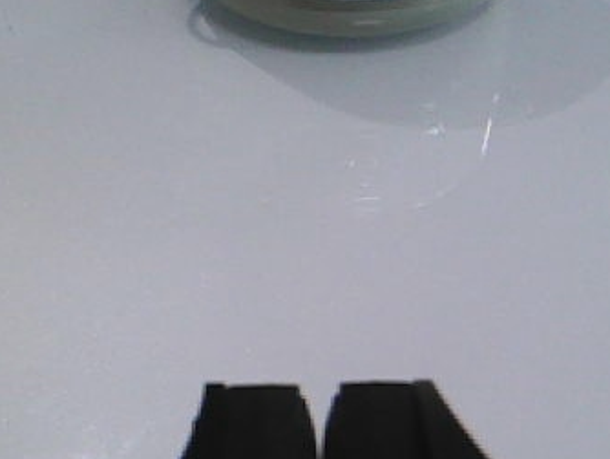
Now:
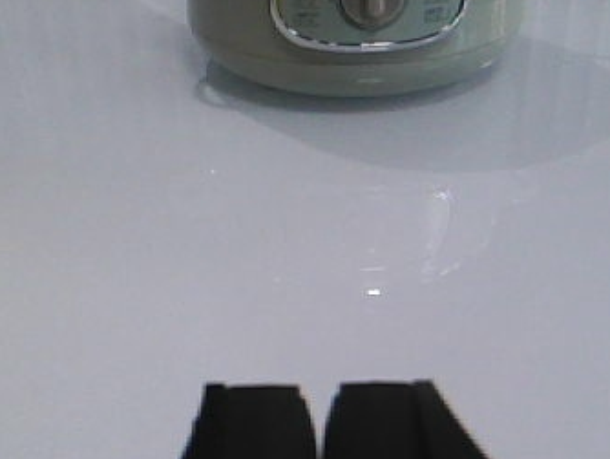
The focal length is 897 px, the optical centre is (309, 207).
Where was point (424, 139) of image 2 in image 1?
[419, 88]
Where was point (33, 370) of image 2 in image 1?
[49, 359]
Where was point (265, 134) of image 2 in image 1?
[261, 79]
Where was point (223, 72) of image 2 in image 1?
[217, 5]
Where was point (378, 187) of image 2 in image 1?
[373, 147]
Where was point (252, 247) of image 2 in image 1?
[251, 220]
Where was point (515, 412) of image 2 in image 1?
[496, 408]
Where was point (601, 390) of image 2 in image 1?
[576, 385]
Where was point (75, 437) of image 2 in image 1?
[93, 434]
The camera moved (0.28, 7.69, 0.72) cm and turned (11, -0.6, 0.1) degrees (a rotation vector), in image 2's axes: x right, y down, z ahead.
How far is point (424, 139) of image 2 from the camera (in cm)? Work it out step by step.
Match in image 1: (419, 88)
Lens distortion: small
Without the rotation = (419, 88) rotated by (-11, 0.6, -0.1) degrees = (428, 261)
Parallax in y = 261 − 139 = 122 px
Pixels from centre = 261 − 207 = 54 px
Depth = (focal length × move down − pixels from centre × move ahead) ÷ parallax = (897 × 7.69 − 54 × 0.72) ÷ 122 = (6897.93 − 38.88) ÷ 122 = 6859.05 ÷ 122 = 56.2 cm
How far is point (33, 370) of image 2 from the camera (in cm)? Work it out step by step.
Match in image 1: (49, 359)
Lens distortion: small
Without the rotation = (49, 359) rotated by (-11, 0.6, -0.1) degrees = (46, 544)
Parallax in y = 544 − 370 = 174 px
Pixels from centre = 544 − 207 = 337 px
Depth = (focal length × move down − pixels from centre × move ahead) ÷ parallax = (897 × 7.69 − 337 × 0.72) ÷ 174 = (6897.93 − 242.64) ÷ 174 = 6655.29 ÷ 174 = 38.2 cm
